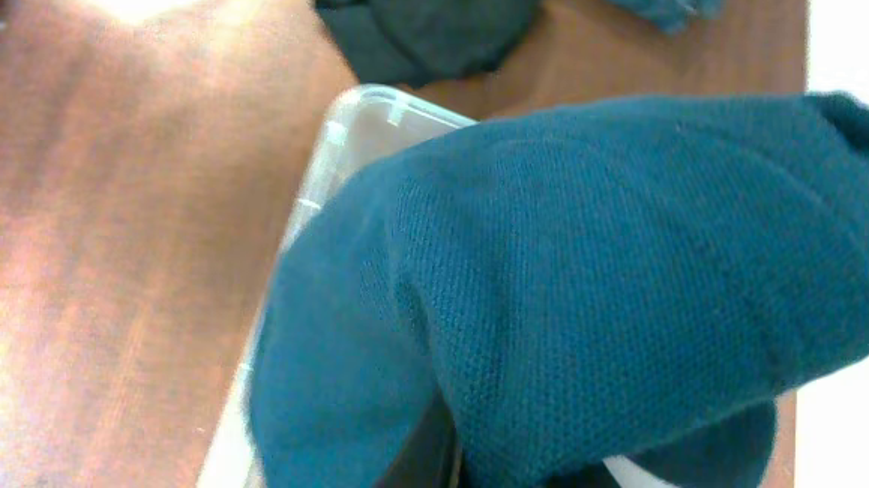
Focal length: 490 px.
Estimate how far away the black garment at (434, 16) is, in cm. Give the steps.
Real size ~ 17.7 cm
Opposite edges: (321, 16), (533, 16)
Apparent size = 533 - 321 = 212 px
Depth = focal length * real size / apparent size = 490 * 17.7 / 212 = 40.9 cm
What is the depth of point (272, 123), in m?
0.371
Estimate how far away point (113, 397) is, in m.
0.308
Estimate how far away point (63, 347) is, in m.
0.305
